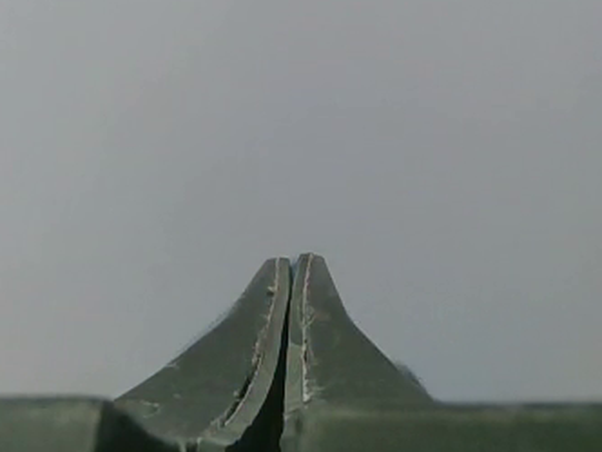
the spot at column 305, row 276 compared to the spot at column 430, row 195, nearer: The spot at column 305, row 276
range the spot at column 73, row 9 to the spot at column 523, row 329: 0.380 m
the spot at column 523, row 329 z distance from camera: 0.516 m
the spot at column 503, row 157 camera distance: 0.452 m
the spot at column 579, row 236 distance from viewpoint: 0.469 m
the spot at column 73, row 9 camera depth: 0.464 m
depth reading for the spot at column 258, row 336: 0.100 m
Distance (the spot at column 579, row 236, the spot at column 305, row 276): 0.386 m
